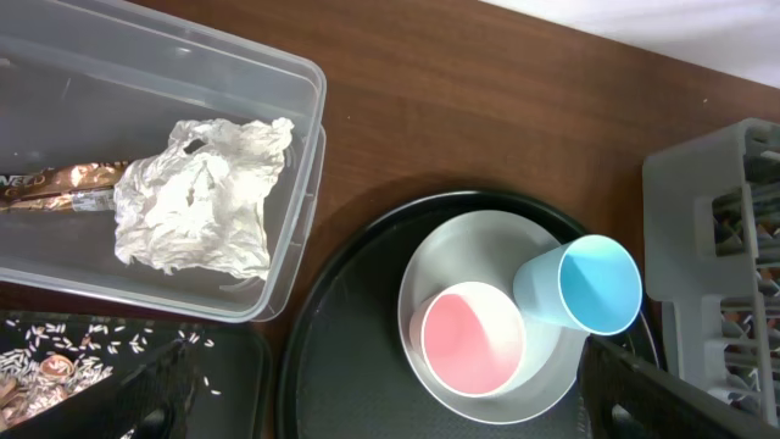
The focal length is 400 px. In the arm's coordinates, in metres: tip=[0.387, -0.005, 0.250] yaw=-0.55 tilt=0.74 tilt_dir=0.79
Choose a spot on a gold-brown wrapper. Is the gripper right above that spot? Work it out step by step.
Gold-brown wrapper: pixel (55, 184)
Going straight down, the gripper lands at: (328, 334)
Gap right in the picture ~ -0.211 m
Gap up in the picture ~ 0.107 m
Picture right, in the arm's axes = (cos(yaw), sin(yaw)) = (cos(-0.55), sin(-0.55)) = (0.853, -0.523)
Picture up, in the arm's axes = (-sin(yaw), cos(yaw)) = (0.523, 0.853)
Move = gap right * picture right + gap up * picture up = -0.211 * (0.853, -0.523) + 0.107 * (0.523, 0.853) = (-0.124, 0.202) m
New position = tip + move = (0.387, -0.005) + (-0.124, 0.202) = (0.263, 0.197) m
Distance to move = sqrt((-0.124)**2 + 0.202**2) = 0.237 m
Lined up (within 0.02 m)? 0.237 >= 0.02, so no
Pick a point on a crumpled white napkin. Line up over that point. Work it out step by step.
Crumpled white napkin: pixel (200, 200)
Going straight down, the gripper lands at: (328, 334)
Gap right in the picture ~ -0.102 m
Gap up in the picture ~ 0.096 m
Picture right, in the arm's axes = (cos(yaw), sin(yaw)) = (cos(-0.55), sin(-0.55)) = (0.853, -0.523)
Picture up, in the arm's axes = (-sin(yaw), cos(yaw)) = (0.523, 0.853)
Move = gap right * picture right + gap up * picture up = -0.102 * (0.853, -0.523) + 0.096 * (0.523, 0.853) = (-0.037, 0.135) m
New position = tip + move = (0.387, -0.005) + (-0.037, 0.135) = (0.350, 0.130) m
Distance to move = sqrt((-0.037)**2 + 0.135**2) = 0.140 m
Lined up before moving (within 0.02 m)? 0.140 >= 0.02, so no
